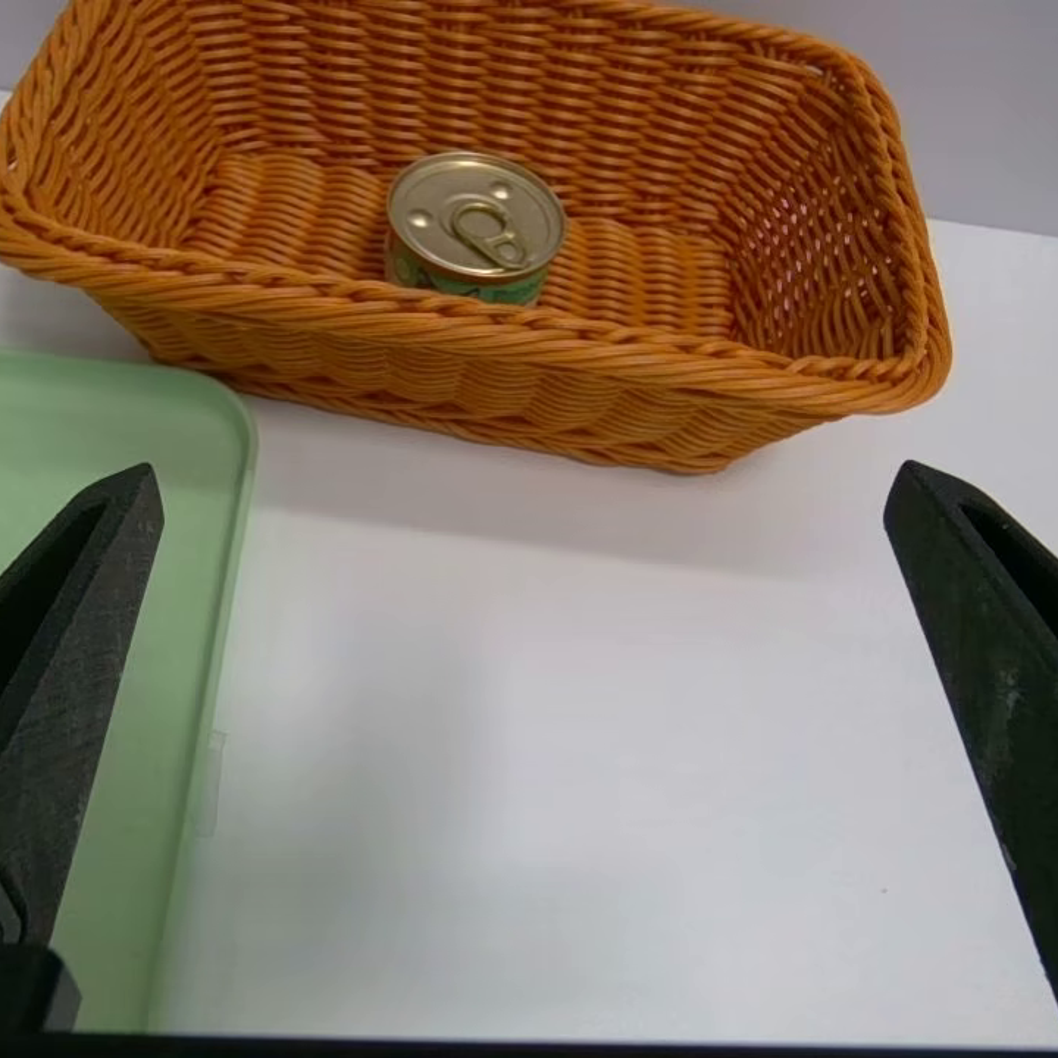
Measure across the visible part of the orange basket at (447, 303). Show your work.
Real size: about 29.6 cm
Edge pixels: (2, 114), (940, 293)
Size in pixels = sqrt((940 - 2)^2 + (293 - 114)^2) = 955 px
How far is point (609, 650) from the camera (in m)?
0.32
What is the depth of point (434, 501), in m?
0.34
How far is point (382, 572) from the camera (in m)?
0.32
